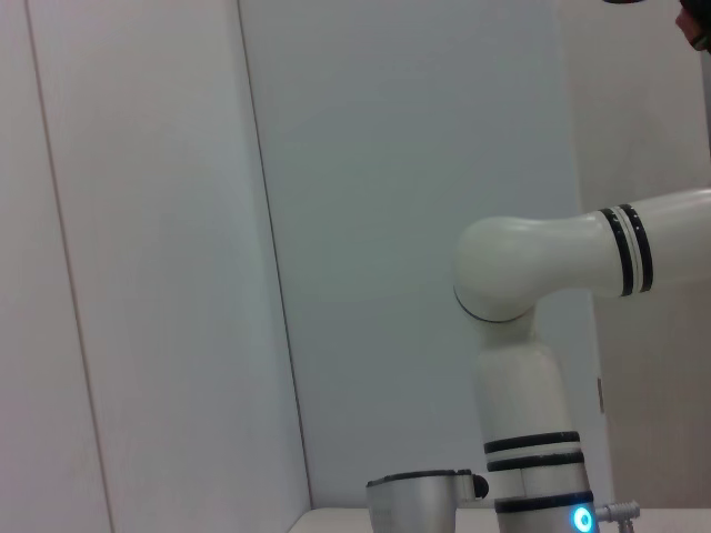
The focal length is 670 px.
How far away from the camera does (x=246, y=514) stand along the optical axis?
0.774 m

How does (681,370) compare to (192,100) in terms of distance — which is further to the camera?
(681,370)

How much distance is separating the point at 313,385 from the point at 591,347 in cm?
35.7

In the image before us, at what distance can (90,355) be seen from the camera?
556mm

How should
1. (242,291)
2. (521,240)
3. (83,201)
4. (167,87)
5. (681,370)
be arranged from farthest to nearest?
1. (681,370)
2. (242,291)
3. (167,87)
4. (83,201)
5. (521,240)

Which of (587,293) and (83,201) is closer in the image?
(83,201)

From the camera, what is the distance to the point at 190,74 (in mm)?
738

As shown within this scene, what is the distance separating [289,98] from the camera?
2.792ft

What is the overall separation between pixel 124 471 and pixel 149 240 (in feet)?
0.687

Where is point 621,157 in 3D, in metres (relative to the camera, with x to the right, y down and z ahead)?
(0.660, -0.273, 1.649)

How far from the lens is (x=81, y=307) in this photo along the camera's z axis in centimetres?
55.2

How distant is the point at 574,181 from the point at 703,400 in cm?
112.5

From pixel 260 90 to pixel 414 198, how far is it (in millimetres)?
240

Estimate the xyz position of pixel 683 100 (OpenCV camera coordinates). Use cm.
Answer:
(78.6, -39.8, 160.2)

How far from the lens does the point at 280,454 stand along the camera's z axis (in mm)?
870

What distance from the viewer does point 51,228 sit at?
52.8 cm

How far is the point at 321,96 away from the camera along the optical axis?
840mm

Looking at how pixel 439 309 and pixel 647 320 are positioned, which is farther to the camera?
pixel 647 320

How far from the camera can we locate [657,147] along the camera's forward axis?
1.626 m

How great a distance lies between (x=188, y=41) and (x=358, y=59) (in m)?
0.204

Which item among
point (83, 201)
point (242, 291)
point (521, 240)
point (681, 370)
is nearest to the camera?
point (521, 240)

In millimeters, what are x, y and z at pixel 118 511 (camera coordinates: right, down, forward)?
(-193, 203, 572)

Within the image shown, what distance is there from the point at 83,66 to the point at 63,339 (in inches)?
9.19
